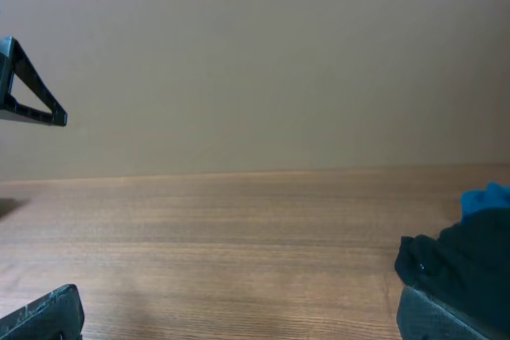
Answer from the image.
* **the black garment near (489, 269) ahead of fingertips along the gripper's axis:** 7.1 inches
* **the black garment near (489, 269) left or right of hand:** Right
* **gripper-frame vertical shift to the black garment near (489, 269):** 5.3 inches down
